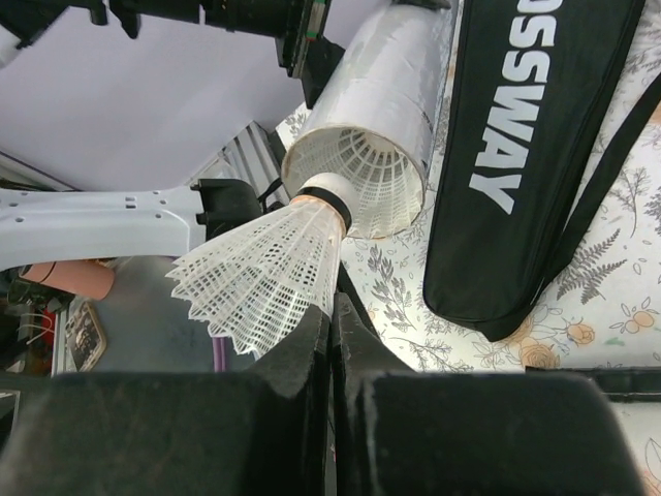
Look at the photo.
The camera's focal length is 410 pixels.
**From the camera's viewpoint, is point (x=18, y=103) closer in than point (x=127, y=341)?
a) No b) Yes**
b

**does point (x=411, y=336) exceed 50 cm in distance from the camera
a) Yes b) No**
b

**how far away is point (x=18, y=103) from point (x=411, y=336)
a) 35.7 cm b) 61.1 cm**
b

